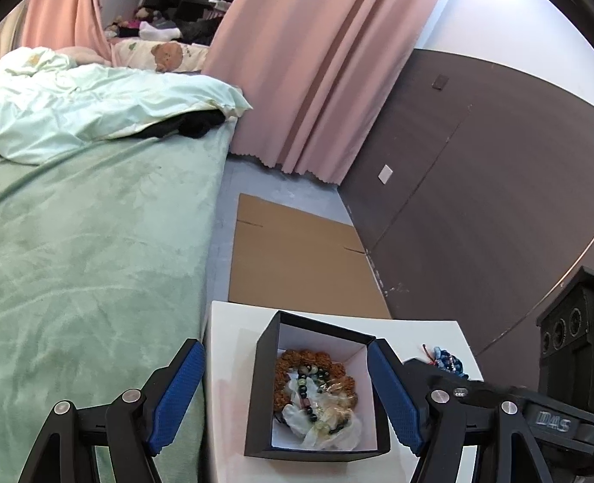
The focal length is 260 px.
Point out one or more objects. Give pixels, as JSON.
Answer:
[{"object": "black box", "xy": [317, 450]}]

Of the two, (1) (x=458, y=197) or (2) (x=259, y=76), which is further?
(2) (x=259, y=76)

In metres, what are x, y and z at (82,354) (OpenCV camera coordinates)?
(-0.183, 0.090, 0.154)

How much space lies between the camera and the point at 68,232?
0.768 feet

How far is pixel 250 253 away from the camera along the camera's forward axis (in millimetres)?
1008

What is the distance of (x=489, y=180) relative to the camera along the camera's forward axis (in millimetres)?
741

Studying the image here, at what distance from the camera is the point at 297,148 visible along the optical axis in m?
1.51

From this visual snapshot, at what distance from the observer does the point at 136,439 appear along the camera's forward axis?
4.6 centimetres

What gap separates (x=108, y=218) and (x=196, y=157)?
0.867ft

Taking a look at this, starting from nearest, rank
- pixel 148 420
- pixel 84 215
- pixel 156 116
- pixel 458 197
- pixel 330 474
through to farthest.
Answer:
pixel 148 420 → pixel 330 474 → pixel 84 215 → pixel 156 116 → pixel 458 197

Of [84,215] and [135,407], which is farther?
[84,215]

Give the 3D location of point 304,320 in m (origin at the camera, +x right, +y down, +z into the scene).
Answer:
(0.007, 0.068, 0.222)

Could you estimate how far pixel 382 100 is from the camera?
1.40m

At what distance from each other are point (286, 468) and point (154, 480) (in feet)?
0.59

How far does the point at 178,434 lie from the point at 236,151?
61.91 inches

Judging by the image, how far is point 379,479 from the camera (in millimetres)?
171

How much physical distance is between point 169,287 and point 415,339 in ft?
1.11

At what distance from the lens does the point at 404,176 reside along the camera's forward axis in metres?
1.21
